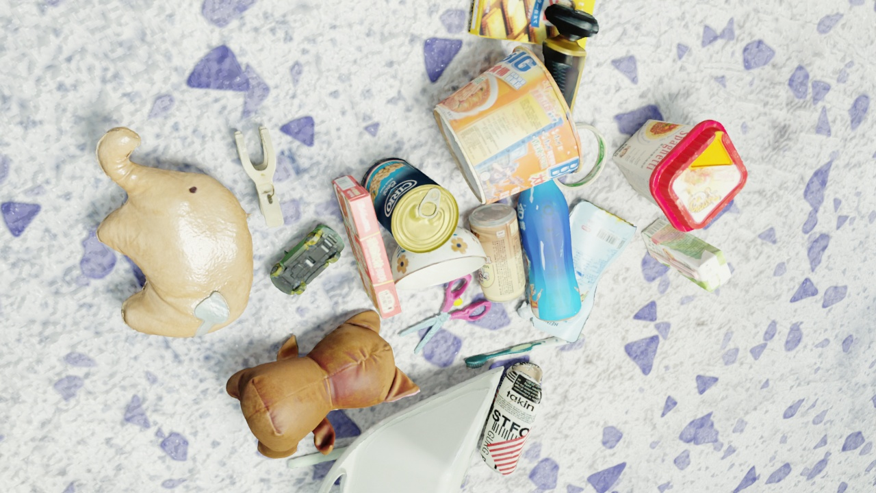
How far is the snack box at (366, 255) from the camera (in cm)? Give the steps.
Edges: (347, 175), (390, 317)
True size across the view ~ 16.7 cm
Apparent size = sqrt((390 - 347)**2 + (317 - 175)**2) = 148 px
Focal length ~ 630 px
Distance = focal length * true size / apparent size = 630 * 16.7 / 148 = 71.1 cm
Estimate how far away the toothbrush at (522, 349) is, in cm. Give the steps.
Edges: (465, 364), (562, 339)
True size across the view ~ 14.4 cm
Apparent size = sqrt((562 - 465)**2 + (364 - 339)**2) = 100 px
Distance = focal length * true size / apparent size = 630 * 14.4 / 100 = 90.7 cm
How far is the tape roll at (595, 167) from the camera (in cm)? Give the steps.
Edges: (594, 126), (569, 190)
True size across the view ~ 8.7 cm
Apparent size = sqrt((594 - 569)**2 + (190 - 126)**2) = 69 px
Distance = focal length * true size / apparent size = 630 * 8.7 / 69 = 79.4 cm
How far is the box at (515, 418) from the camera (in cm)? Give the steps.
Edges: (531, 362), (494, 470)
True size across the view ~ 16.6 cm
Apparent size = sqrt((531 - 494)**2 + (470 - 362)**2) = 114 px
Distance = focal length * true size / apparent size = 630 * 16.6 / 114 = 91.7 cm
